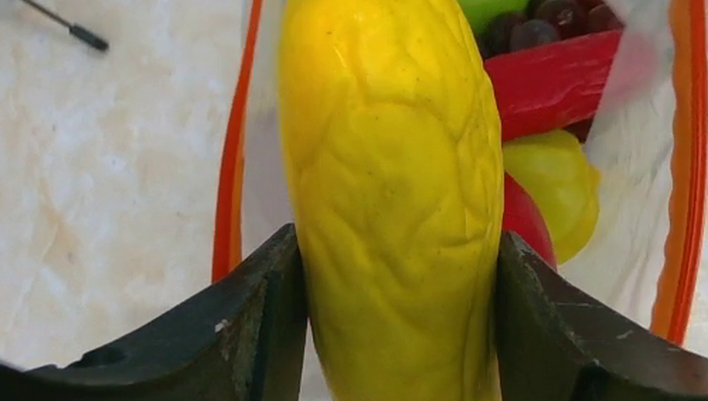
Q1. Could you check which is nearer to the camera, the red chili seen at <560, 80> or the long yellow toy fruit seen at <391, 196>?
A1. the long yellow toy fruit

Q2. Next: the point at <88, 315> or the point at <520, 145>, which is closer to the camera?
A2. the point at <520, 145>

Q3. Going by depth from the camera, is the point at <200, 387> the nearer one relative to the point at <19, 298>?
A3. yes

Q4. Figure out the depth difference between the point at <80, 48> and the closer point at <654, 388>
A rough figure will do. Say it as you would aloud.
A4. three hundred sixty-three millimetres

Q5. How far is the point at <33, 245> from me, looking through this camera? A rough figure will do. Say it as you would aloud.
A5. four hundred nine millimetres

